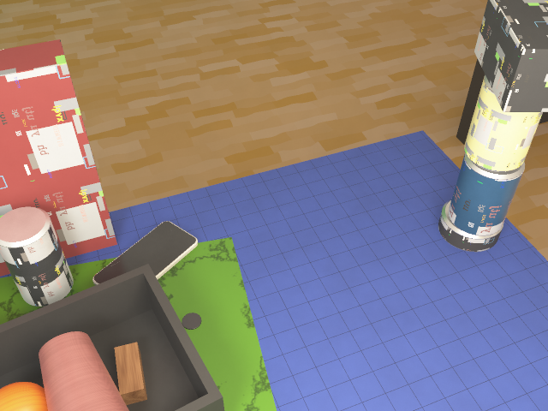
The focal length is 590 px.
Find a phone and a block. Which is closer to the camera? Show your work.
Phone: at (151, 251), depth ≈ 80.9 cm
Block: at (130, 373), depth ≈ 65.4 cm
Comparison: 65.4 < 80.9
Closer: block
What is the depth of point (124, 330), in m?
0.72
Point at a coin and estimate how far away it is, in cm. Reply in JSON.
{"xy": [191, 321], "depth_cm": 73.4}
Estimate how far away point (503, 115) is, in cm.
66.4
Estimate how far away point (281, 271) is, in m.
0.80
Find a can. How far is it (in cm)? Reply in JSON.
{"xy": [34, 256], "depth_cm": 68.7}
